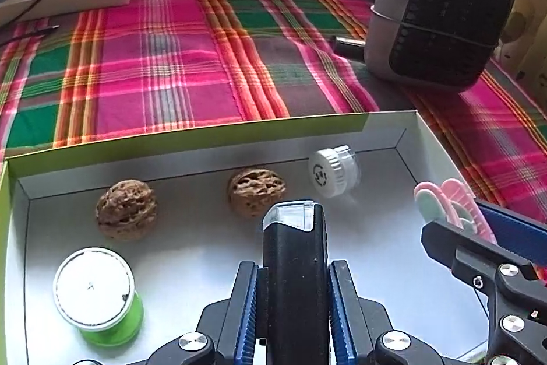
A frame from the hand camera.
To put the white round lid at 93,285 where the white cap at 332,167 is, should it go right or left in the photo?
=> right
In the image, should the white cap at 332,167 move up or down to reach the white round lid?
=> down
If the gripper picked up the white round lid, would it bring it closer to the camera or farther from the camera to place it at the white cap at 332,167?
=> farther
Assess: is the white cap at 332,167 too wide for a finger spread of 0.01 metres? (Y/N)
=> Y
